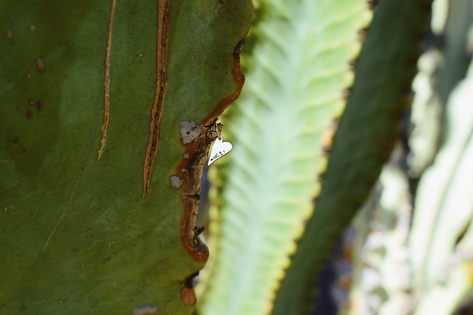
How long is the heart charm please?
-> 1.5 cm
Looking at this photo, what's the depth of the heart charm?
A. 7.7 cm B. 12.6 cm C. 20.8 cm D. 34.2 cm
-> D
